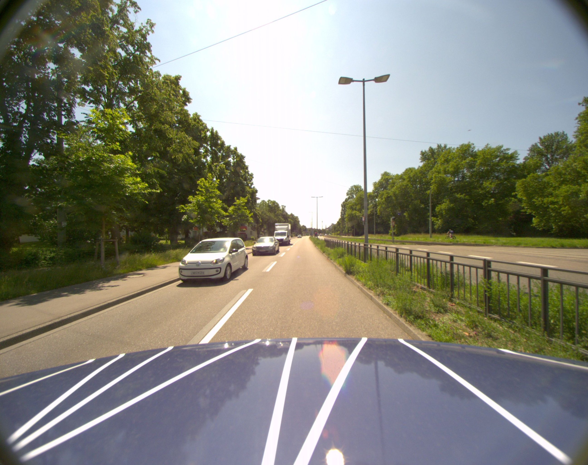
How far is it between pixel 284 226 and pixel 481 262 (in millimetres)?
23627

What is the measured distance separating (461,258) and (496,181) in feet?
153

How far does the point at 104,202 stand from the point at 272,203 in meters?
58.4

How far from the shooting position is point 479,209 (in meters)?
46.7

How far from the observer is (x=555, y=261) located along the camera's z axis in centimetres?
1080

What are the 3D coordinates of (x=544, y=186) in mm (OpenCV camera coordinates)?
(39392, -7526, 32570)

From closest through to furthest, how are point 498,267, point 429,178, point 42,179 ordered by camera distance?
point 42,179
point 498,267
point 429,178

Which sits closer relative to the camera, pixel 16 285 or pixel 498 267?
pixel 16 285

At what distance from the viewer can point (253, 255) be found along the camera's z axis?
1602 cm

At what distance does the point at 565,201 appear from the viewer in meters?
29.4

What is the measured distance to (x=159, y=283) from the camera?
7121 mm

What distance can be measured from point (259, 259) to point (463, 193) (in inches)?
2497

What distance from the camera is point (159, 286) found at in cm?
669

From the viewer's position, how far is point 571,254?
43.0 feet

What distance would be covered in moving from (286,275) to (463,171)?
61.6 metres

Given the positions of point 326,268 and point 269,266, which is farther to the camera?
point 269,266

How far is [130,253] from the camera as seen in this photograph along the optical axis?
13587 mm

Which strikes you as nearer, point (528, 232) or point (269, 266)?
point (269, 266)

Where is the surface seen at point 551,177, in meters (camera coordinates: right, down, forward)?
(39.84, -8.95, 32.13)

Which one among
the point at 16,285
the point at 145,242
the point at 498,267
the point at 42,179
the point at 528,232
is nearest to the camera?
the point at 16,285

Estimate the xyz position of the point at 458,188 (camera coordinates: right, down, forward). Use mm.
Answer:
(47814, -13433, 60319)

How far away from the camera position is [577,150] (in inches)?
1299

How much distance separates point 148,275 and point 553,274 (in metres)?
16.2
